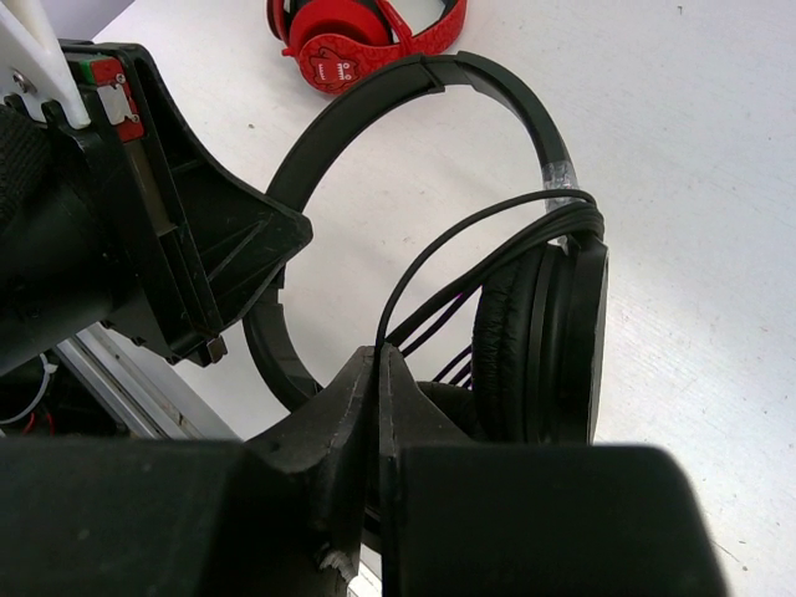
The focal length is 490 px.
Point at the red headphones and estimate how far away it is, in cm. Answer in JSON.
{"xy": [338, 40], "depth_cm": 39.1}
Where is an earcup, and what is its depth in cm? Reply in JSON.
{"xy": [501, 328], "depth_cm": 14.9}
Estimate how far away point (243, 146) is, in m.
0.462
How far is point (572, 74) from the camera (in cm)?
43.2
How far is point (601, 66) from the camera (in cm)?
43.1
